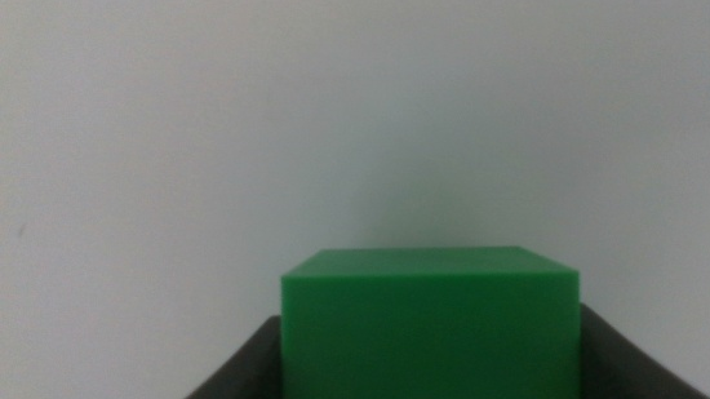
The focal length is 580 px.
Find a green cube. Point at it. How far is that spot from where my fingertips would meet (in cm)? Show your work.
Where the fingertips would meet: at (432, 361), depth ≈ 11.9 cm
Green cube: at (431, 332), depth ≈ 10.3 cm
Ahead = object depth − fingertip depth = 10.3 − 11.9 = -1.6 cm
Right of the fingertips ≈ -0.1 cm
Down from the fingertips ≈ -0.9 cm
Total distance = √(ahead² + right² + down²) = √((-1.6)² + (-0.1)² + (-0.9)²) = 1.8 cm
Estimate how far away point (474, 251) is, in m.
0.16
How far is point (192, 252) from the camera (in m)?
0.17
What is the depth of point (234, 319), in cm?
16.5
